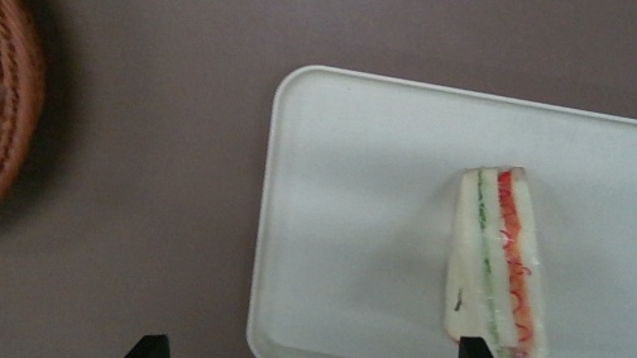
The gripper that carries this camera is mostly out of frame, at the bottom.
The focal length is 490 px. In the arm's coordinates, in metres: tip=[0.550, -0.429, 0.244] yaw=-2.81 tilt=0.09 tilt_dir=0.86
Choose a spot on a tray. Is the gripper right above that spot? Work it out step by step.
Tray: pixel (353, 215)
Spot straight below the gripper: (361, 187)
Error right in the picture ~ -0.007 m
Error up in the picture ~ -0.024 m
Picture right, in the arm's axes = (cos(yaw), sin(yaw)) = (cos(-2.81), sin(-2.81)) = (-0.946, -0.326)
Picture up, in the arm's axes = (-sin(yaw), cos(yaw)) = (0.326, -0.946)
Move = error right * picture right + error up * picture up = -0.007 * (-0.946, -0.326) + (-0.024) * (0.326, -0.946) = (-0.001, 0.025) m
Target = tip + move = (0.550, -0.429) + (-0.001, 0.025) = (0.549, -0.404) m
Length of the move = sqrt((-0.001)**2 + 0.025**2) = 0.025 m
Lined up (within 0.02 m)? 0.025 >= 0.02, so no
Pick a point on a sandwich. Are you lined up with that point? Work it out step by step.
Sandwich: pixel (499, 261)
Spot straight below the gripper: (361, 187)
Error right in the picture ~ 0.099 m
Error up in the picture ~ -0.039 m
Picture right, in the arm's axes = (cos(yaw), sin(yaw)) = (cos(-2.81), sin(-2.81)) = (-0.946, -0.326)
Picture up, in the arm's axes = (-sin(yaw), cos(yaw)) = (0.326, -0.946)
Move = error right * picture right + error up * picture up = 0.099 * (-0.946, -0.326) + (-0.039) * (0.326, -0.946) = (-0.106, 0.005) m
Target = tip + move = (0.550, -0.429) + (-0.106, 0.005) = (0.444, -0.424) m
Length of the move = sqrt((-0.106)**2 + 0.005**2) = 0.106 m
Lined up (within 0.02 m)? 0.106 >= 0.02, so no
